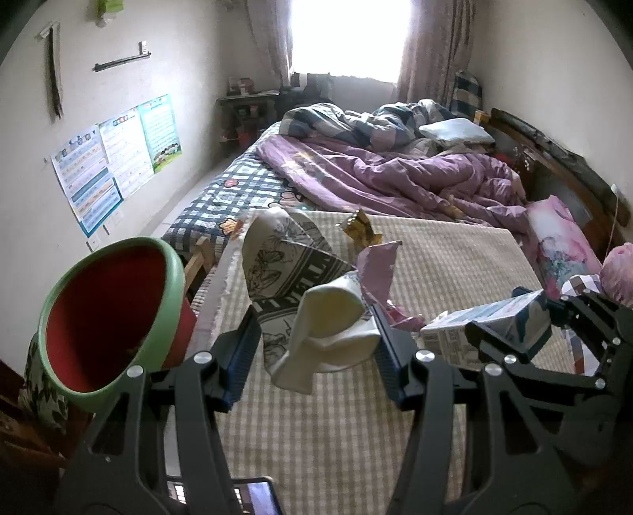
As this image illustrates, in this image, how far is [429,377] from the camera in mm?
61

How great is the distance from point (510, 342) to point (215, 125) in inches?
110.36

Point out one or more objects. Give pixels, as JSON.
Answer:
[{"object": "crumpled paper cup", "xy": [301, 293]}]

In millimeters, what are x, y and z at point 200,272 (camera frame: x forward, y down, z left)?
(798, 83, 407)

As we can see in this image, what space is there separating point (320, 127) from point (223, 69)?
171.6 centimetres

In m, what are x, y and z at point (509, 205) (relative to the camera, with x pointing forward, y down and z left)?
(0.907, -0.216, -0.963)

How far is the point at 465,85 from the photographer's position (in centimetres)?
179.3

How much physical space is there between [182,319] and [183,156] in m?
2.101

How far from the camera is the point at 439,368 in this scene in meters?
0.064

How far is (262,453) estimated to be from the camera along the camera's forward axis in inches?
6.01

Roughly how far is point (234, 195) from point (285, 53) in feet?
6.581

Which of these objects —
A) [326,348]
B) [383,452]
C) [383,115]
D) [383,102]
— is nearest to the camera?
[326,348]

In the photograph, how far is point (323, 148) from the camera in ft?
4.459

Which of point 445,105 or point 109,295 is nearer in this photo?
point 109,295

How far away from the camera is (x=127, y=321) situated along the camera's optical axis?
310 millimetres

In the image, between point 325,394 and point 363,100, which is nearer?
point 325,394

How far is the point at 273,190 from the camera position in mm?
1101

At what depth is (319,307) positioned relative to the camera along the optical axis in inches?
3.25
